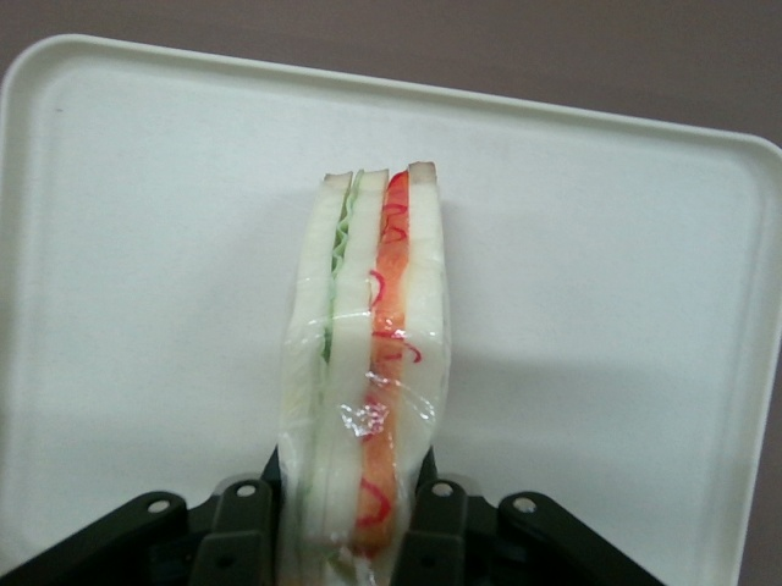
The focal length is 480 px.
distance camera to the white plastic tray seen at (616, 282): 9.3 inches.
